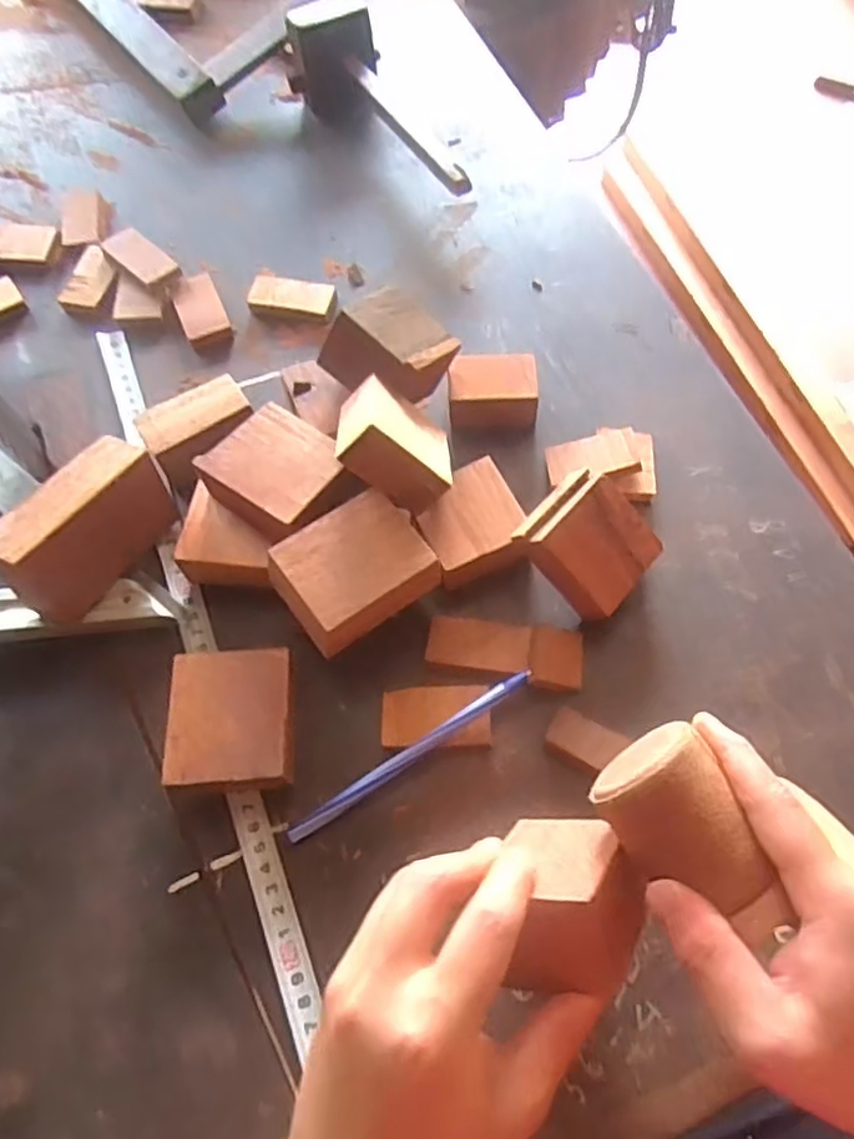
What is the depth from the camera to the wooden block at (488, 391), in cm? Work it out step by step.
Opposite edges: (448, 391), (539, 391)
Real span across the line of sight ≈ 5.7 cm
Span in the image = 539 − 448 = 91 px
Focal length ≈ 750 px
Distance from the camera = focal length × real span / span in the image = 750 × 5.7 / 91 = 47.0 cm
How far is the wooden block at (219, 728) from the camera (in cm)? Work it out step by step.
Opposite edges: (225, 651), (225, 791)
Real span across the line of sight ≈ 6.8 cm
Span in the image = 791 − 651 = 140 px
Distance from the camera = focal length × real span / span in the image = 750 × 6.8 / 140 = 36.4 cm
